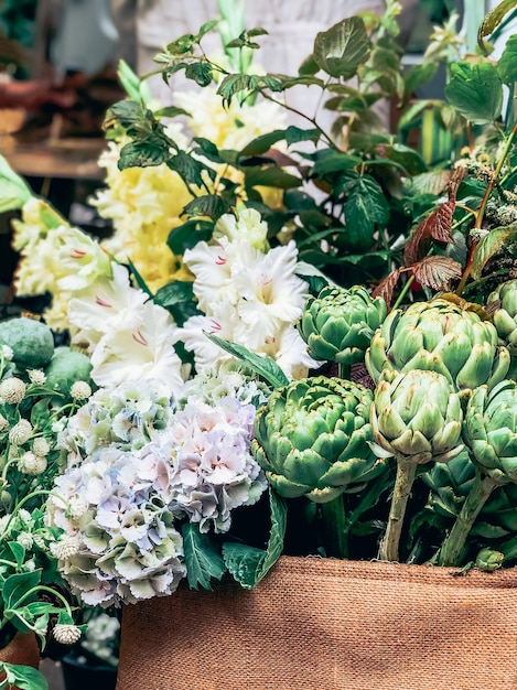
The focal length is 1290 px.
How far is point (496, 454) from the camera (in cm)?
100.6
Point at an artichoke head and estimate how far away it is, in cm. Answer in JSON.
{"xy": [439, 345], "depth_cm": 102.2}
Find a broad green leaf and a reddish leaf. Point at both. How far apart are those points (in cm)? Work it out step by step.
Broad green leaf: at (255, 557), depth ≈ 112.5 cm
Reddish leaf: at (434, 224), depth ≈ 116.7 cm
Difference across the image ≈ 33.6 cm
Depth difference = 116.7 − 112.5 = 4.2 cm
Straight-line distance = √(difference across the image² + depth difference²) = √(33.6² + 4.2²) = 33.9 cm
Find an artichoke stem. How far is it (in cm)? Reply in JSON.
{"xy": [397, 510], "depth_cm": 108.7}
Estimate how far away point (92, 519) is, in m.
1.133
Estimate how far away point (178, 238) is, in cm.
142.3
